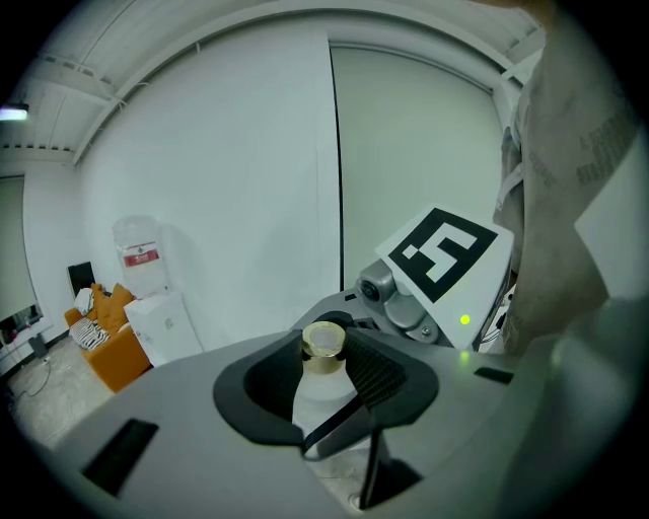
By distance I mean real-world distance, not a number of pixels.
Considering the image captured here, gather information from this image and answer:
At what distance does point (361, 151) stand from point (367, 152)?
3.6 centimetres

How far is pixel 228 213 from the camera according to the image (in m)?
0.699

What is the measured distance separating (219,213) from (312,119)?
0.674m

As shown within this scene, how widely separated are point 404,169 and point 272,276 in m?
0.974

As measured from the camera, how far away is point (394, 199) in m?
0.824

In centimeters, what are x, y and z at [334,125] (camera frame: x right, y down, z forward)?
(4.5, -64.7, 60.3)

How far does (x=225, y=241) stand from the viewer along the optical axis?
0.732 metres

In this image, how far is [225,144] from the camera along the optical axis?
2.023 ft

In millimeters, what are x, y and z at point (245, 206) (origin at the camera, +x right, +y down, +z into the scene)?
(-393, -261, 692)

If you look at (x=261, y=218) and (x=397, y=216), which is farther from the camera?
(x=397, y=216)

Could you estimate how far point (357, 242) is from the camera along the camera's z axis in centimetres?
88.0

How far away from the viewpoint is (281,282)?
773mm

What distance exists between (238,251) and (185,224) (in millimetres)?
411

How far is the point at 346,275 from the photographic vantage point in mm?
921

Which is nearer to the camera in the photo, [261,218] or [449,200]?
[261,218]

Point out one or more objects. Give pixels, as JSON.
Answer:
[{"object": "bottle", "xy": [325, 346]}]

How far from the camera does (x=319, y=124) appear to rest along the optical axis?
1.971ft
